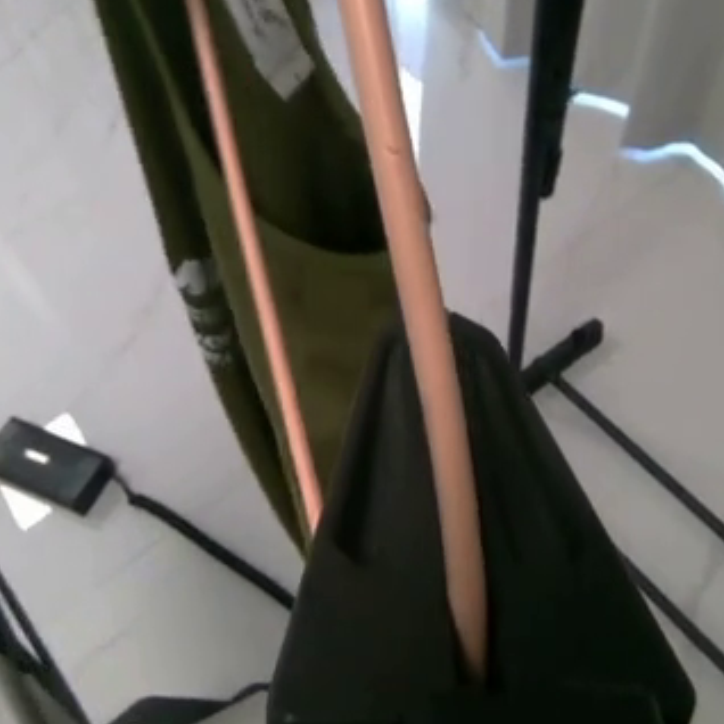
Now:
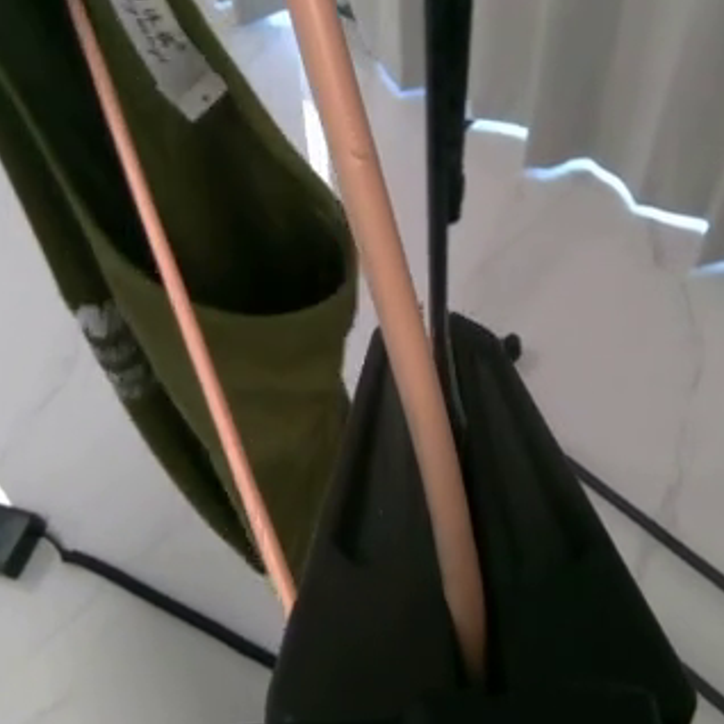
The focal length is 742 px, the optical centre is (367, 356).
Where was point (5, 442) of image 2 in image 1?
[85, 385]
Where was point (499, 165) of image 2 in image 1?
[597, 141]
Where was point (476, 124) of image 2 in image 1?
[579, 96]
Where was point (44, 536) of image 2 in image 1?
[113, 478]
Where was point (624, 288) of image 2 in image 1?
[720, 281]
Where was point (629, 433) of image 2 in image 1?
[710, 433]
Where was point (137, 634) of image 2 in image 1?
[195, 581]
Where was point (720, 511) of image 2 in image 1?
out of view
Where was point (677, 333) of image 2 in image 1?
out of view
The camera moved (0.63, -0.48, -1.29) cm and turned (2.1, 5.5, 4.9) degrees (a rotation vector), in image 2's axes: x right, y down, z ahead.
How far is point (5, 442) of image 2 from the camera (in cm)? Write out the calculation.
Same point in image 1: (85, 385)
Lens distortion: small
With the camera's turn undone = (85, 385) rotated by (-2.1, -5.5, -4.9) degrees = (4, 442)
Shift in x = 4 − 5 = -1 px, too small to triangulate
Depth ≈ 127.7 cm
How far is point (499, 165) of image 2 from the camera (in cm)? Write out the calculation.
Same point in image 1: (597, 141)
Lens distortion: small
With the camera's turn undone = (597, 141) rotated by (-2.1, -5.5, -4.9) degrees = (502, 160)
Shift in y = 160 − 165 = -5 px, too small to triangulate
Depth ≈ 160.0 cm
